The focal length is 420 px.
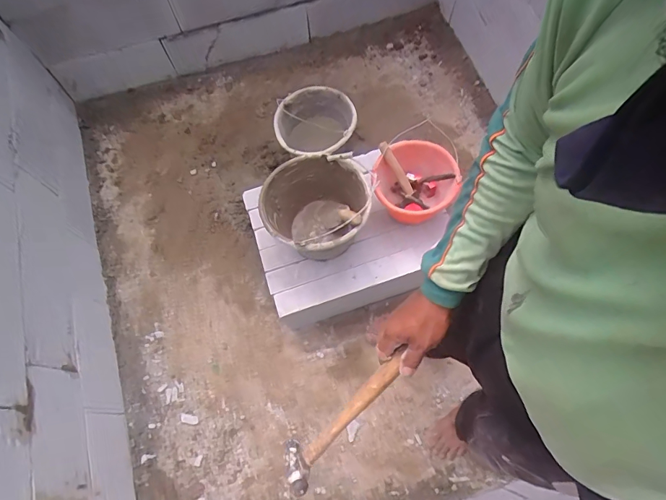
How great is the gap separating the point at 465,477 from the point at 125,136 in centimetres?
171.5

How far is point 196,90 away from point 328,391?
1.309 meters

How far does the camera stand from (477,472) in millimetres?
1145

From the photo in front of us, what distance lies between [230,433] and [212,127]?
1169 mm

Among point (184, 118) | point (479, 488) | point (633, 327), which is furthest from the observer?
point (184, 118)

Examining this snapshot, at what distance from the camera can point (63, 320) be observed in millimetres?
1169

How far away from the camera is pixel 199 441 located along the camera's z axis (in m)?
1.247

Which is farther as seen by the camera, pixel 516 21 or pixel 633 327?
pixel 516 21

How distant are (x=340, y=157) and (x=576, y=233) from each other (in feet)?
2.961

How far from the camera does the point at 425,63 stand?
71.38 inches

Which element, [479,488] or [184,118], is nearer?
[479,488]

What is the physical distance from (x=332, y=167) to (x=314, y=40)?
899 millimetres

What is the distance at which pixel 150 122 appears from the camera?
169.5cm

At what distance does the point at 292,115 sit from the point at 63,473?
1204mm

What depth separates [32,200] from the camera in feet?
4.034

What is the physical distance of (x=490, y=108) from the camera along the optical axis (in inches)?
67.02

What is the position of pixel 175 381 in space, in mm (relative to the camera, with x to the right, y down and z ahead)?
(-498, 418, 1319)

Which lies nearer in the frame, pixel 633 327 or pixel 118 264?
pixel 633 327

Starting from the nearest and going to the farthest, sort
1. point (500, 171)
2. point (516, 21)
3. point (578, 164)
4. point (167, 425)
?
1. point (578, 164)
2. point (500, 171)
3. point (167, 425)
4. point (516, 21)

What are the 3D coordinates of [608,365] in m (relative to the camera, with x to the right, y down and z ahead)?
(0.173, 0.072, 0.261)

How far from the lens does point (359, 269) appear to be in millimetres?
1226

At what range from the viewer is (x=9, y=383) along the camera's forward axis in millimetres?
1095

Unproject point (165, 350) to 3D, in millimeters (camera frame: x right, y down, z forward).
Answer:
(-547, 328, 1355)
